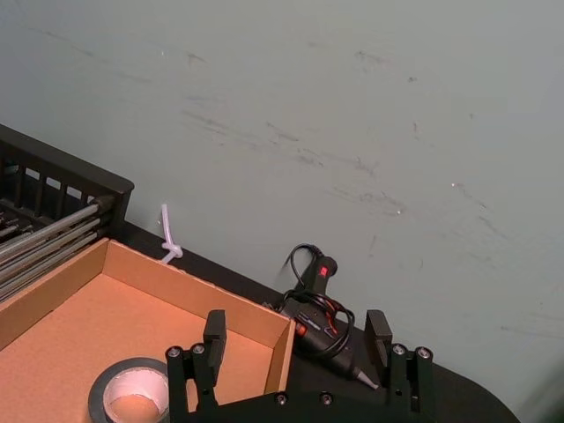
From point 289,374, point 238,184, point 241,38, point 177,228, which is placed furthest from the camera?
point 177,228

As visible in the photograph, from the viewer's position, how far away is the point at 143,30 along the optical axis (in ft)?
1.214

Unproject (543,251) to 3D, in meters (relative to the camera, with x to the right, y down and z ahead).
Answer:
(0.285, 0.038, 0.377)

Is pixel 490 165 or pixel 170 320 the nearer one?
pixel 170 320

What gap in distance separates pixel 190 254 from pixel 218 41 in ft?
0.808

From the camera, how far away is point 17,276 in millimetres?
243

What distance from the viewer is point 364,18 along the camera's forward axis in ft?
1.096

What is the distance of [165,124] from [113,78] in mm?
77

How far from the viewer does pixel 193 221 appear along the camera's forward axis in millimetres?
432

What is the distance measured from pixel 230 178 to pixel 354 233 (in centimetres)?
15.9

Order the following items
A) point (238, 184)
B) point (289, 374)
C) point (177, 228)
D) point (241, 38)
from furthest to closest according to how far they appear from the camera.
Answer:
point (177, 228)
point (238, 184)
point (241, 38)
point (289, 374)

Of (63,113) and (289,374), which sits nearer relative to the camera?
(289,374)

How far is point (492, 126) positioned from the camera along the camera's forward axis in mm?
346

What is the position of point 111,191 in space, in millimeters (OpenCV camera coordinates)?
(-161, -23, 321)

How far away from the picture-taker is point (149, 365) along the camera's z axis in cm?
24.5

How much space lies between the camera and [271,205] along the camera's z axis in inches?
16.11

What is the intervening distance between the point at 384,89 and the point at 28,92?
1.373 ft

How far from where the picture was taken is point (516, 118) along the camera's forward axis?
13.41 inches

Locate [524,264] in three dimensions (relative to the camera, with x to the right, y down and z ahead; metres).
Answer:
(0.270, 0.054, 0.385)

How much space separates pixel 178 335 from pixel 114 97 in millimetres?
280

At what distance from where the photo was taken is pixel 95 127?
41.6cm

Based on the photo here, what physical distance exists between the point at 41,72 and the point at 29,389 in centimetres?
35.7

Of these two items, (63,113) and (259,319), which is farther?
(63,113)
